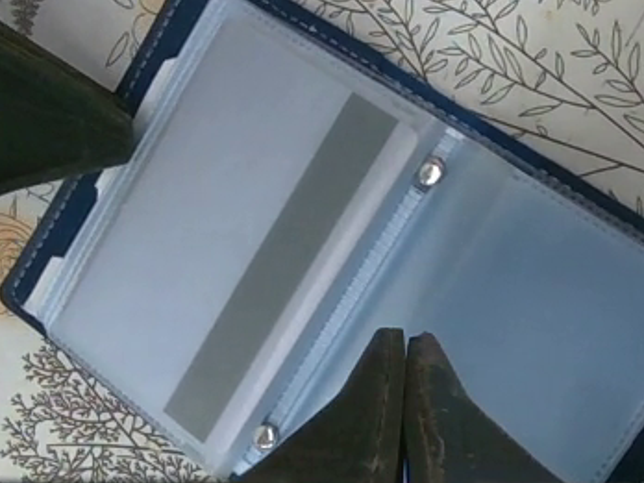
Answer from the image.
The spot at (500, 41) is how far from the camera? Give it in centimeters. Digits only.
17.8
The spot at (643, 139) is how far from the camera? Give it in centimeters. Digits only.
16.6
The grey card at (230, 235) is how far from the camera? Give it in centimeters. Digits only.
18.9
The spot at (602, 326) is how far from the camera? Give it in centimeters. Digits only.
15.7
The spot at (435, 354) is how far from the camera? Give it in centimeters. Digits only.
12.6
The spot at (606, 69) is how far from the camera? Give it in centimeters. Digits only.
17.0
